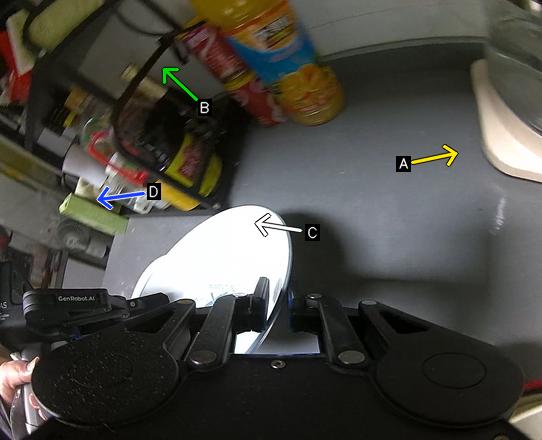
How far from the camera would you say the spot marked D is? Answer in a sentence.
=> The estimated depth of the spot marked D from the camera is 47.8 cm.
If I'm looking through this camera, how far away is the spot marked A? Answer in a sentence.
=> Relative to the camera, the spot marked A sits at a depth of 20.2 cm.
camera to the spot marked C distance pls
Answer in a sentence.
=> From where the picture was taken, the spot marked C is about 18.2 cm away.
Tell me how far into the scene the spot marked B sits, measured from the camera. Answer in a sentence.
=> The distance between the lens and the spot marked B is 29.4 cm.
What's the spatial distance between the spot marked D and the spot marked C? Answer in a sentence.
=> The spot marked C lies at a distance from the spot marked D of about 50.3 cm.
